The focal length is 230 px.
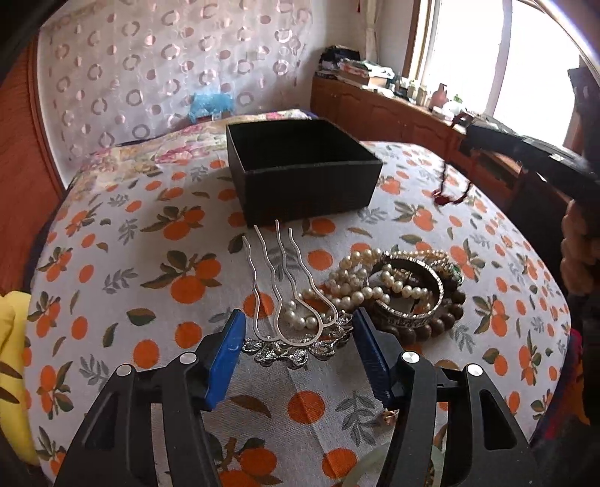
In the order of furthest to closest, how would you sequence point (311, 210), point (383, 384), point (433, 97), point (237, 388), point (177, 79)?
point (177, 79) > point (433, 97) > point (311, 210) > point (237, 388) > point (383, 384)

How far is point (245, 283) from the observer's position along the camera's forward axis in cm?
16.4

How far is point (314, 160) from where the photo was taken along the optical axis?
29.2cm

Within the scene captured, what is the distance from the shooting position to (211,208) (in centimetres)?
21.4

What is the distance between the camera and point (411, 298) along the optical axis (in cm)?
15.1

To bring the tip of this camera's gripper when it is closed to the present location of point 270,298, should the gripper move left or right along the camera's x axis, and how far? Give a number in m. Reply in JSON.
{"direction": "left", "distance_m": 0.020}

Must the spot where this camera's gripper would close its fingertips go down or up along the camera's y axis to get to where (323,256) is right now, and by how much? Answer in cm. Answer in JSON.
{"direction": "up", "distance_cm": 3.4}

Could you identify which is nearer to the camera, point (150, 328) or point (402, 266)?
point (150, 328)

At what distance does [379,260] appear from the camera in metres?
0.16

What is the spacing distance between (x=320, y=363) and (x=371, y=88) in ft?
6.15

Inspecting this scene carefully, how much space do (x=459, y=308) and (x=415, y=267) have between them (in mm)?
51

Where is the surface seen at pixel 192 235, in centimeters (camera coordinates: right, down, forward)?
(-9.5, -1.7, 18.9)

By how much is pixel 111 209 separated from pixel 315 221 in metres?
0.24

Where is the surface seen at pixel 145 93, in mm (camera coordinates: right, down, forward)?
(-1210, -1275, 1164)

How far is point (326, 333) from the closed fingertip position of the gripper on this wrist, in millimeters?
26

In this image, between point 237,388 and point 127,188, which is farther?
point 127,188

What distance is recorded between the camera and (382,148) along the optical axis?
359 mm

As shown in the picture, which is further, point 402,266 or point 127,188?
point 127,188

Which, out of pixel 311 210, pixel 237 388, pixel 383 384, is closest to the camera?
pixel 383 384

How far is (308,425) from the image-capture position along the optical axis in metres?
0.10

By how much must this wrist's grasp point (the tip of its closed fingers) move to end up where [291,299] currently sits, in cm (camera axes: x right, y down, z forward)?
(-0.5, -0.4, 2.9)

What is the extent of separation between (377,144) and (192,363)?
16.72 inches

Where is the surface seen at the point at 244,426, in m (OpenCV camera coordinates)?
(-0.031, 0.097, 0.101)

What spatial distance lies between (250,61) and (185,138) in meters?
1.11

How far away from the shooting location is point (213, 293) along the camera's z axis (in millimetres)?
156

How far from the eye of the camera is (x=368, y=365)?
85 millimetres
